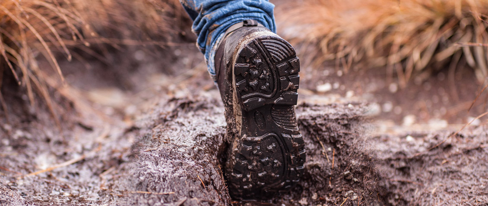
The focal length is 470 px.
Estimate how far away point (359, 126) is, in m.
0.871
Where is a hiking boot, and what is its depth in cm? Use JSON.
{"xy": [260, 111], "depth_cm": 73.8}
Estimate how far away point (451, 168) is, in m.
0.878
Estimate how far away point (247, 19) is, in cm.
77.0
